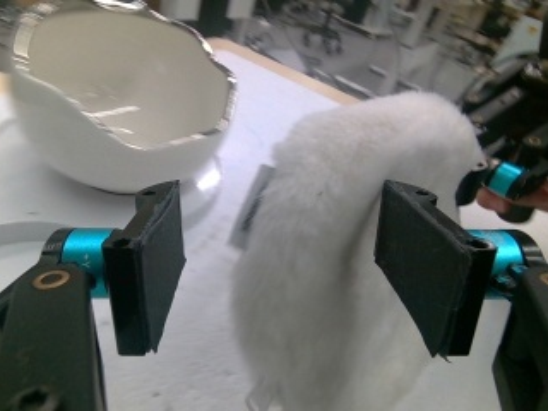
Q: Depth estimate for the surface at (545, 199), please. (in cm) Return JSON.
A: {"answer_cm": 24.2}
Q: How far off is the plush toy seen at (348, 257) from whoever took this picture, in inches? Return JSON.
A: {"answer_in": 4.9}
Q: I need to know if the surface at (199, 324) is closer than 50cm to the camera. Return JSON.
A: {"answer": true}
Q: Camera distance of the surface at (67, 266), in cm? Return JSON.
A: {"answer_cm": 6.9}
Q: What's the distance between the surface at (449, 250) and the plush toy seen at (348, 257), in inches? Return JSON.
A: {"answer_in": 1.9}
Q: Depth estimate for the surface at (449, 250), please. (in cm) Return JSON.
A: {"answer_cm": 7.8}
